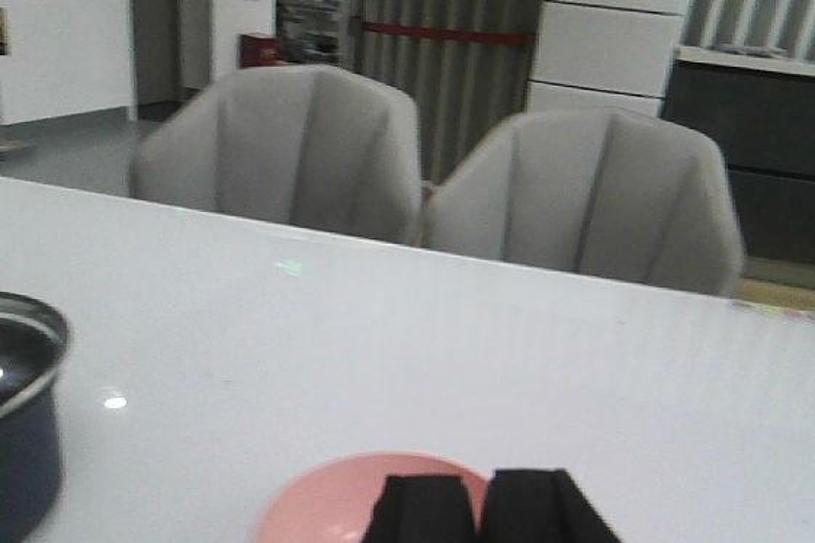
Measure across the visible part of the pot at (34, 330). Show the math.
Actual size ≈ 14.2 cm
Edges: (34, 299), (34, 527)
Apparent size = 527 - 299 = 228 px
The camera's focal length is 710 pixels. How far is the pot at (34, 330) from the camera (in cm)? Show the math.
Distance = focal length × actual size / apparent size = 710 × 14.2 / 228 = 44.2 cm
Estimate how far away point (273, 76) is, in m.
1.219
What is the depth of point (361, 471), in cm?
40.3
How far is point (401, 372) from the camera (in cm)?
62.3
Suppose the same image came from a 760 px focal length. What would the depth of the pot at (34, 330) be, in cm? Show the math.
Distance = focal length × actual size / apparent size = 760 × 14.2 / 228 = 47.3 cm
